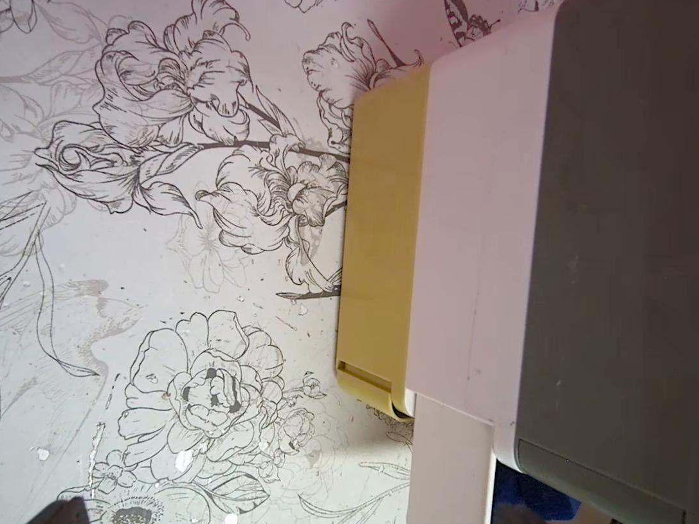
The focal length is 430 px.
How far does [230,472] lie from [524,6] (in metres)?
0.44

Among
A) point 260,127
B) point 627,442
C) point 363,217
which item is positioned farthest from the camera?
point 363,217

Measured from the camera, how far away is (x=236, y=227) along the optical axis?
0.27m

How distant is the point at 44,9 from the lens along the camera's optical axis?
20.8 centimetres

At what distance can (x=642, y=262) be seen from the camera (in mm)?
166

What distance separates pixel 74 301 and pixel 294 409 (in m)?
0.16

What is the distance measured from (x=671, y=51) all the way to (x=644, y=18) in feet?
0.06

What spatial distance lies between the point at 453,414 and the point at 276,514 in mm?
155

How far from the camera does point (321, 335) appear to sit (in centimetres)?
31.2

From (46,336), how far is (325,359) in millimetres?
179

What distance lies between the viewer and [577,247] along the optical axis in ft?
0.61

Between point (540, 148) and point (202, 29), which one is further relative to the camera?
point (202, 29)

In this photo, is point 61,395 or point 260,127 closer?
point 61,395

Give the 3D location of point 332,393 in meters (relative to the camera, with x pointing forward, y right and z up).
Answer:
(0.319, -0.015, -0.092)

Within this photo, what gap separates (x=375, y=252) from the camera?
0.943 ft

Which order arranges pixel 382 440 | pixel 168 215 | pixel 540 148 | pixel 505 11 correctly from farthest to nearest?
1. pixel 505 11
2. pixel 382 440
3. pixel 168 215
4. pixel 540 148

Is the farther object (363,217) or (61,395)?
(363,217)

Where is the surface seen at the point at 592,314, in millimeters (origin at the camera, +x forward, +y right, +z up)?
(177, 90, -19)

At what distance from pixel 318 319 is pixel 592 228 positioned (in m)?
0.18

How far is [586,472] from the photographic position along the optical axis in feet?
0.57

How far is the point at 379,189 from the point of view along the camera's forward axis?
0.941 ft

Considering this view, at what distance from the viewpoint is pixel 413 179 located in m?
0.26

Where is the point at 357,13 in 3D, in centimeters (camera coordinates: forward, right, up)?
(31.8, 0.3, 16.4)
